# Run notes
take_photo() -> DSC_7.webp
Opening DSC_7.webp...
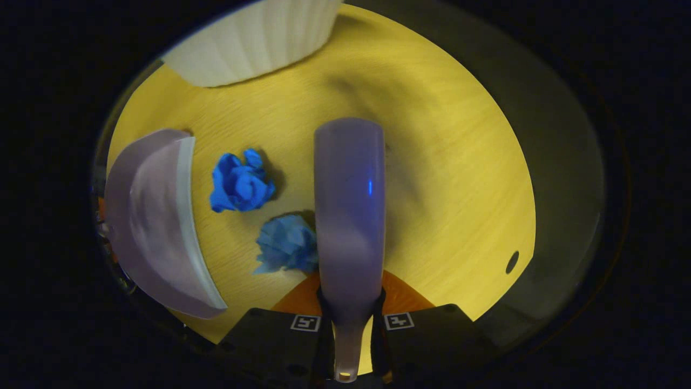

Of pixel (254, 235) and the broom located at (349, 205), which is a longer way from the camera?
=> pixel (254, 235)
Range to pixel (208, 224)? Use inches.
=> 4.3
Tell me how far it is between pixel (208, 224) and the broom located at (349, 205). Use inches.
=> 4.8
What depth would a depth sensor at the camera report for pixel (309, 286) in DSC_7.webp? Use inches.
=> 4.0
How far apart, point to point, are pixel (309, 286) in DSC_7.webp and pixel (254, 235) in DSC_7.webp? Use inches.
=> 2.4
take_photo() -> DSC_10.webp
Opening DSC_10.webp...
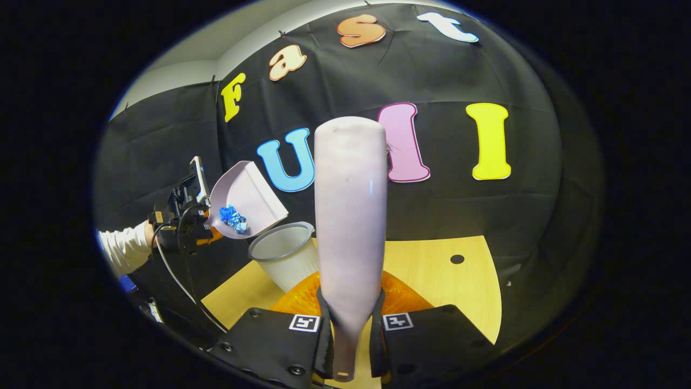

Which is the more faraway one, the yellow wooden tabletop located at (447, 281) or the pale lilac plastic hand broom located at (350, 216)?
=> yellow wooden tabletop
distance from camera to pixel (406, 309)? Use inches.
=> 2.9
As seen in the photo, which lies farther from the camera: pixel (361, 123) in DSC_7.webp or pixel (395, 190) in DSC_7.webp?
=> pixel (395, 190) in DSC_7.webp
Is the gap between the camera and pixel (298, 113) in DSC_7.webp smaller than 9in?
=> yes
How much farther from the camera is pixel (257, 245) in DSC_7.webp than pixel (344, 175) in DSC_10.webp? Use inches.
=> 1.5
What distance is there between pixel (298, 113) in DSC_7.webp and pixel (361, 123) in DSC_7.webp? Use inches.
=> 2.9
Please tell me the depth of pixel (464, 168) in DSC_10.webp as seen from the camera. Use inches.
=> 17.2
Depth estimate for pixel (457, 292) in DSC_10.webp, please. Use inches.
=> 12.8
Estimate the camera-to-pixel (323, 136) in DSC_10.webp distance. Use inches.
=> 3.2
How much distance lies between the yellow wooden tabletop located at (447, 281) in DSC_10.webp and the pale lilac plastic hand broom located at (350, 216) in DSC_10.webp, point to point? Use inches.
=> 19.2
